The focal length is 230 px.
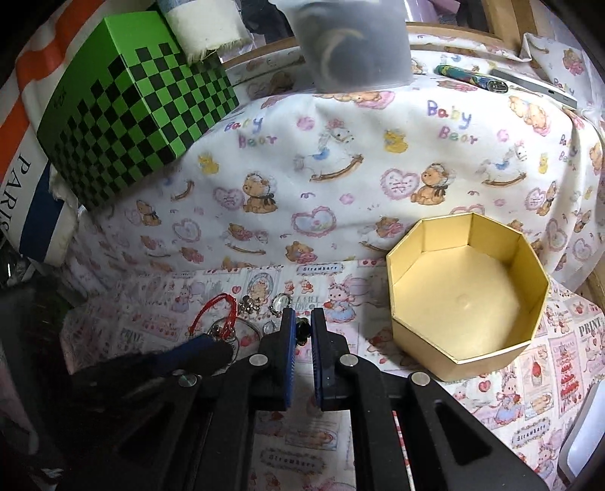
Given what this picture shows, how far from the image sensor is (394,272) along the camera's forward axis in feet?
0.569

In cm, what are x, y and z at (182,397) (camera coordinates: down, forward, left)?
(4.6, 5.7, 3.9)

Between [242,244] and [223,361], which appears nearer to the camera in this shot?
[223,361]

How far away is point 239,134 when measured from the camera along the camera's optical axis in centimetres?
13.7

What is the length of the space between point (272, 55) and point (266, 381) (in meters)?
0.271

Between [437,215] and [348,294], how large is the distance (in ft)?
0.329

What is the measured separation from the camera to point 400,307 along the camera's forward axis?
166 mm

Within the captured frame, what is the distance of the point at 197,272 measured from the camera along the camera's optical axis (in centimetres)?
26.3

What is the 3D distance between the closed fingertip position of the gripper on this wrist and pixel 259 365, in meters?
0.056

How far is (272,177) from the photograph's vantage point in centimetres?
16.2

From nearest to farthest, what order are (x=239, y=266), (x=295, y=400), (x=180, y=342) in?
(x=295, y=400) < (x=180, y=342) < (x=239, y=266)

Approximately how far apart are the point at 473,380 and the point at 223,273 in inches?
10.08

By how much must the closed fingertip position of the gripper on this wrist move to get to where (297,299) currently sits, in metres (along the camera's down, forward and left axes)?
(0.003, 0.072, 0.006)

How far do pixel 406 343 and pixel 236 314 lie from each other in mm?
151

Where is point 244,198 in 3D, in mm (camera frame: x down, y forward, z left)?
(-44, 177, 46)

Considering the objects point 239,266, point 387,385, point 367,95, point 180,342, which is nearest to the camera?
point 387,385

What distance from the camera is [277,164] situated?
0.502 ft

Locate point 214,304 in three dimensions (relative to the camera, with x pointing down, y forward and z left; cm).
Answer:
(5.1, 22.4, 9.1)

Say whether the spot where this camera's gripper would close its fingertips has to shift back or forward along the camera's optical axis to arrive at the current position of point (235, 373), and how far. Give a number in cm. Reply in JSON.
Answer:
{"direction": "back", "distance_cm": 5.9}

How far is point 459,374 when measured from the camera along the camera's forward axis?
0.333 ft

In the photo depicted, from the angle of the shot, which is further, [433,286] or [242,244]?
[242,244]

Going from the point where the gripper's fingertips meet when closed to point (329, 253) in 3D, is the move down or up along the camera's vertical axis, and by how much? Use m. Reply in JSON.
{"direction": "up", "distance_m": 0.037}

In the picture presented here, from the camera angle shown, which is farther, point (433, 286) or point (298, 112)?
point (433, 286)

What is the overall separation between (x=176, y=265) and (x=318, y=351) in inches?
9.88

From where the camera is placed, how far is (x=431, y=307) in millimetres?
156

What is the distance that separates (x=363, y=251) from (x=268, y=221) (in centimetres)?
8.8

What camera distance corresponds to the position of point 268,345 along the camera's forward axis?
0.093 meters
